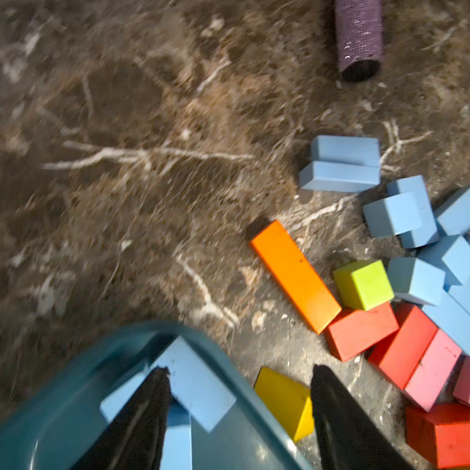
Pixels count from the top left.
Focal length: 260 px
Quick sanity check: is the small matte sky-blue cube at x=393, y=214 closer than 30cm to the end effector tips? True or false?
True
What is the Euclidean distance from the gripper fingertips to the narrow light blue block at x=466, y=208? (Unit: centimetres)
Roughly 28.0cm
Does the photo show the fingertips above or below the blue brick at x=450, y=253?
Below
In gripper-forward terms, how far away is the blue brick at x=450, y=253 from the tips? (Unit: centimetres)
Roughly 13.0cm
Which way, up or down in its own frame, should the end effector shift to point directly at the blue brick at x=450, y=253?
Down
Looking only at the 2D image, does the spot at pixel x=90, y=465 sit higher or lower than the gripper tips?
Lower
